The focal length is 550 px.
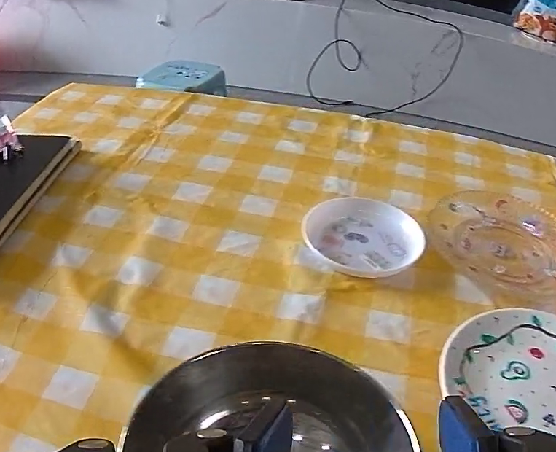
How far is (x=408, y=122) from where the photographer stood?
5.243 ft

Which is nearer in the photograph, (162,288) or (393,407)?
(393,407)

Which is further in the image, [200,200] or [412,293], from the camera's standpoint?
[200,200]

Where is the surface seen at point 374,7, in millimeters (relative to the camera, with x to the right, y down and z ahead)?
(266, -659, 1524)

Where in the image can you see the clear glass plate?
[507,243]

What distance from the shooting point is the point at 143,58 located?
1.699 metres

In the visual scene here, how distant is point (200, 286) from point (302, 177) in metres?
0.175

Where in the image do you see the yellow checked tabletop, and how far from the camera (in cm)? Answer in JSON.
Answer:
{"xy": [162, 246], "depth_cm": 42.2}

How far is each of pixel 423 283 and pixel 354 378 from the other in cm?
18.0

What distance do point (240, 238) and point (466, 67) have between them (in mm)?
1301

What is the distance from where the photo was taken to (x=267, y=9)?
154.2 centimetres

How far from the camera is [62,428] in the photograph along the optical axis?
0.285 meters

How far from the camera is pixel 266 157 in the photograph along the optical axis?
54.1cm

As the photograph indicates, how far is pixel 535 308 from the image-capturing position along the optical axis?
384mm

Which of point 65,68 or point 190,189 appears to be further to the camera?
point 65,68

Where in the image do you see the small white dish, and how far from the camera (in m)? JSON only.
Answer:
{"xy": [363, 237], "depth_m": 0.438}

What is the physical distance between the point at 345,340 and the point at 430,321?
0.217 ft

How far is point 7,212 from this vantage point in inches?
16.24

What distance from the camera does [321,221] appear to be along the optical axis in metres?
0.447

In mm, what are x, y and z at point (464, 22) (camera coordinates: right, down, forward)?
(548, -637, 1524)
